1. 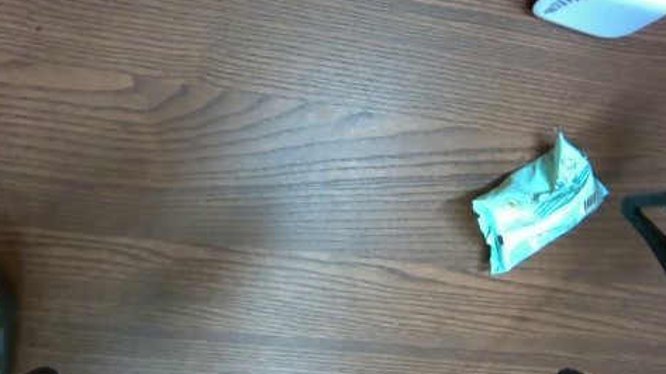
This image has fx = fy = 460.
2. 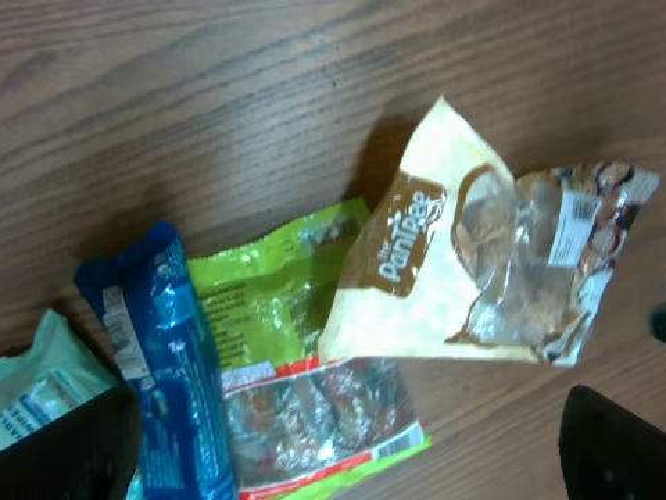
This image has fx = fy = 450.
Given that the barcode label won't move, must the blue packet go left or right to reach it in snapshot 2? right
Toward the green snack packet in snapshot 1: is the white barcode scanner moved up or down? down
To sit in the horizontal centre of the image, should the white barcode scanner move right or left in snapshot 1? left
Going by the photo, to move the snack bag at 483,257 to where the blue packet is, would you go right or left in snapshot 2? left
